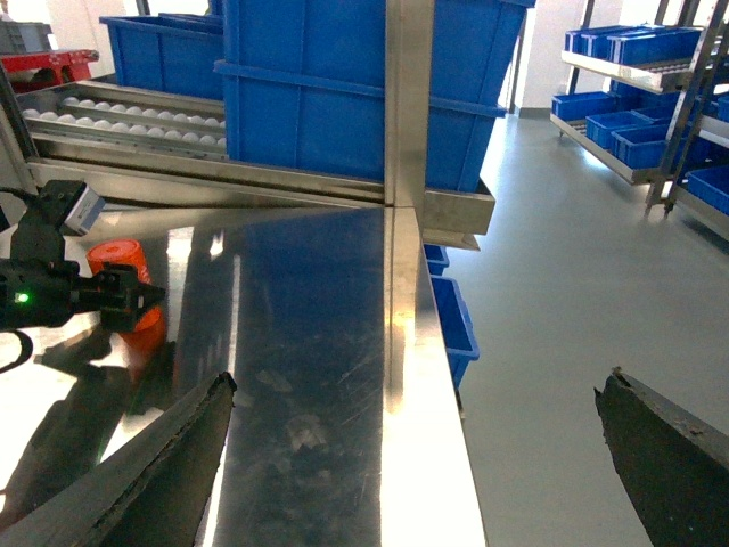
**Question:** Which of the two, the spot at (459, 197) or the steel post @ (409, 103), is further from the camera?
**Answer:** spot at (459, 197)

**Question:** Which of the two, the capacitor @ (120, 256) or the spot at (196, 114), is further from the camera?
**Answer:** spot at (196, 114)

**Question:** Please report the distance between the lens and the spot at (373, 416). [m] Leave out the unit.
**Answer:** 0.360

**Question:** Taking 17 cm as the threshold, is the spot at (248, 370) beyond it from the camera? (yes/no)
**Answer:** yes

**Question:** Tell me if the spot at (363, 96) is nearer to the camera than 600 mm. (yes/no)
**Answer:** no

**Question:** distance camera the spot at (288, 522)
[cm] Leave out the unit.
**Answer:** 28.4

